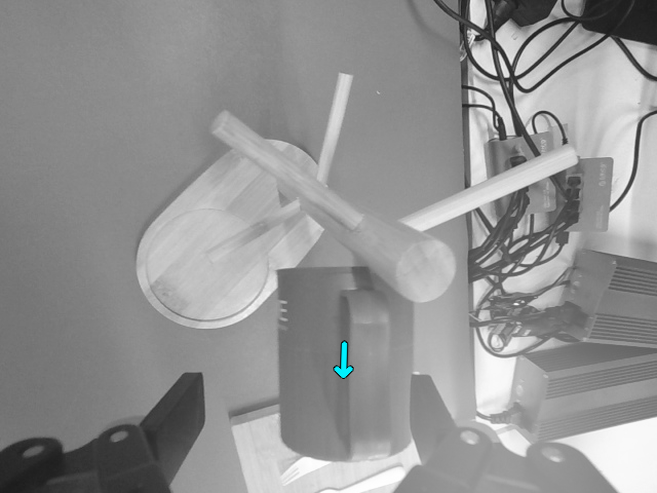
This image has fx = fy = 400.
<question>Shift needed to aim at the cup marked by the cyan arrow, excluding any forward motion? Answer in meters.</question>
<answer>Right: 0.016 m and up: 0.002 m.</answer>
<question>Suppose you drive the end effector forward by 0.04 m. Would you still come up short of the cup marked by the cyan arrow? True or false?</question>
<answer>False.</answer>
